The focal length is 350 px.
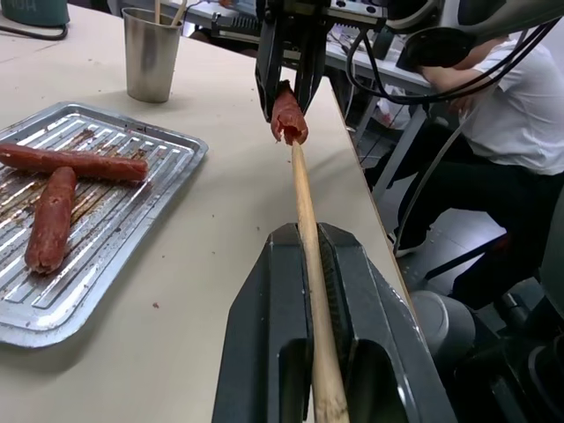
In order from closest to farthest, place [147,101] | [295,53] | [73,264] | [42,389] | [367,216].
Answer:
[42,389]
[73,264]
[295,53]
[367,216]
[147,101]

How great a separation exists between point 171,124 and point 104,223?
7.19 inches

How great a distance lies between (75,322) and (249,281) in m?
0.125

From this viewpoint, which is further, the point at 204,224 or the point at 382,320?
the point at 204,224

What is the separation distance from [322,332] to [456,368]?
369 millimetres

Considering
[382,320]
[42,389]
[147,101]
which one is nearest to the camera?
[382,320]

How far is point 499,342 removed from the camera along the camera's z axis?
341 millimetres

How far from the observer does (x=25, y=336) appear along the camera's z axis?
147 mm

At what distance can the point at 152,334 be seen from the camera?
0.175 metres

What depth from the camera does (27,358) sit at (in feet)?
0.491

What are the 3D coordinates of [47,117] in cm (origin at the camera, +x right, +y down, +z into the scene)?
(-19.5, -8.3, 29.8)

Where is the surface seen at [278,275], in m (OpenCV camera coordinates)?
(0.000, 0.012, 0.069)

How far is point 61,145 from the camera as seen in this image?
0.278 m

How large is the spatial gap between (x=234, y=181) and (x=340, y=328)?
0.845 feet

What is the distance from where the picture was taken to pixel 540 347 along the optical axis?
12.39 inches

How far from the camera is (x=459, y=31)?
314 mm

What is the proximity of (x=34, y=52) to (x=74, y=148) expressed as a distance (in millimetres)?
265

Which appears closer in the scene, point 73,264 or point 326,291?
point 326,291

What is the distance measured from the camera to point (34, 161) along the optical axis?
0.238m

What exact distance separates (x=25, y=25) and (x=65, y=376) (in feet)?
1.855

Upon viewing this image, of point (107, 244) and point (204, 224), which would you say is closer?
point (107, 244)

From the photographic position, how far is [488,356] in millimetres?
332

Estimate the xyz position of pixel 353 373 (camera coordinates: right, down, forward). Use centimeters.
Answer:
(1.4, 2.8, 6.2)
